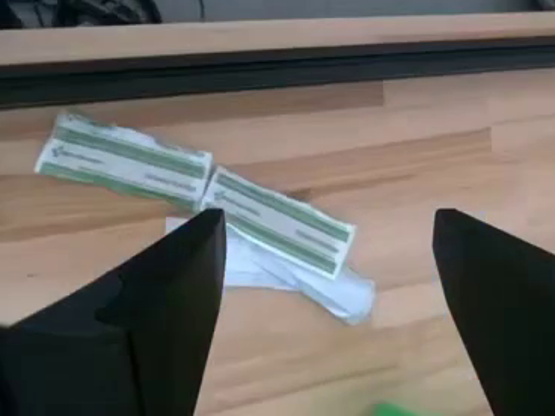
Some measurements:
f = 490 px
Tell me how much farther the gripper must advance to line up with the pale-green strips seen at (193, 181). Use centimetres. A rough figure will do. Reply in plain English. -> Counting only the direction the gripper points, the pale-green strips seen at (193, 181) is ahead of the jaw tips by 15 centimetres.
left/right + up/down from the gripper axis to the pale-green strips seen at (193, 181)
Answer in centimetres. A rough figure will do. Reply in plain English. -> To line the gripper up with the pale-green strips seen at (193, 181) in its own frame, it should move 6 centimetres left and 5 centimetres down.
